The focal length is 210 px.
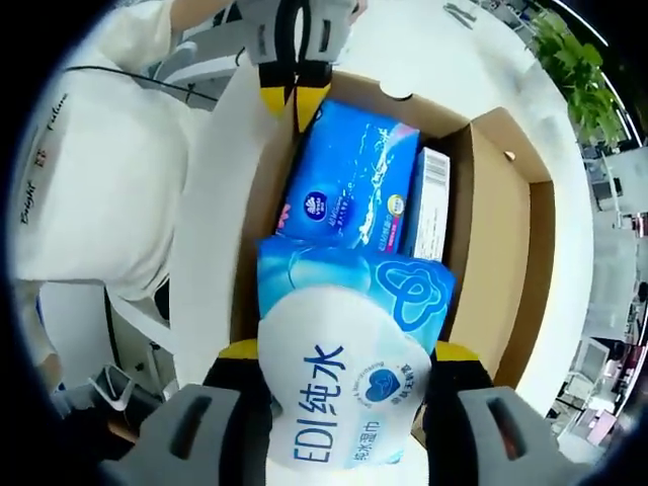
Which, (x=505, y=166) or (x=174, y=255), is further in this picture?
(x=174, y=255)

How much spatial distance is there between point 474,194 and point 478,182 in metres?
0.015

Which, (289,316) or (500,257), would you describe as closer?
(289,316)

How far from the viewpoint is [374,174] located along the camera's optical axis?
0.161 metres

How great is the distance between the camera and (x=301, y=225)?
0.501 ft

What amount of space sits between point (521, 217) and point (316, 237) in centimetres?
23.4

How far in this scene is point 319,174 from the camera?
155mm

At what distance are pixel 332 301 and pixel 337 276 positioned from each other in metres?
0.015

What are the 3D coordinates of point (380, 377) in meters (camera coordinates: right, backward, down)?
(0.015, -0.070, 0.050)

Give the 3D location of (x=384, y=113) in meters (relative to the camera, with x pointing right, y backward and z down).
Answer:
(0.039, -0.166, -0.122)

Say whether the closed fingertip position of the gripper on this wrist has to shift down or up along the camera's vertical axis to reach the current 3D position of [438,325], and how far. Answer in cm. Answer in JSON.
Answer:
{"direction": "up", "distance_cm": 1.9}

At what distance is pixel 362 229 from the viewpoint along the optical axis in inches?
6.22

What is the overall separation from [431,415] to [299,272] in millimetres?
83

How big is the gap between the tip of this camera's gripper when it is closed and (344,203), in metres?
0.093

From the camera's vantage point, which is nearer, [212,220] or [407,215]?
[407,215]

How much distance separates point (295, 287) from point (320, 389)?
0.143 feet

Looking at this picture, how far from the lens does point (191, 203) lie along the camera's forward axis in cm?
19.4

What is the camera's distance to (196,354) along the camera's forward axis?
0.188 meters

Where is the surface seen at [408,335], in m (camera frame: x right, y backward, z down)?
(0.028, -0.082, 0.038)

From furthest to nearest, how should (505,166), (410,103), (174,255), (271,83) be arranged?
(174,255), (505,166), (410,103), (271,83)

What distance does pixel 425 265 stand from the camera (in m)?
0.094

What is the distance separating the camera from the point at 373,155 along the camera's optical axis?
162mm

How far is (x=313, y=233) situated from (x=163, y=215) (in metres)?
0.224

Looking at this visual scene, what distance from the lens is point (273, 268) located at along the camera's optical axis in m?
0.090

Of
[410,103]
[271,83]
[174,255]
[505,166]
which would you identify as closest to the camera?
[271,83]

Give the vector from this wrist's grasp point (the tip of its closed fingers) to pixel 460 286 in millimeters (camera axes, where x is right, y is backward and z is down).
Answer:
(78, -13, -26)

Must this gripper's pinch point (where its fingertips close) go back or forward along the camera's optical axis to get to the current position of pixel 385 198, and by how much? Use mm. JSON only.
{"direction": "forward", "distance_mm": 35}
